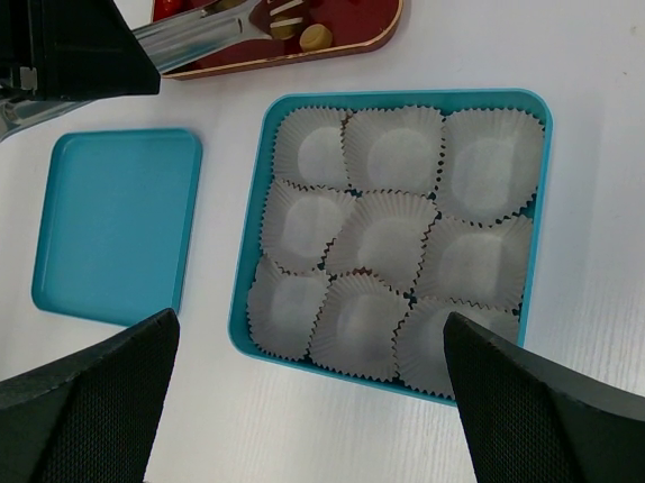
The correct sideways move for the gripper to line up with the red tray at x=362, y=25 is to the right.
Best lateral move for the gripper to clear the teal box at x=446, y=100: left.
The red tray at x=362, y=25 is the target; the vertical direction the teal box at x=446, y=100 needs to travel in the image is up.
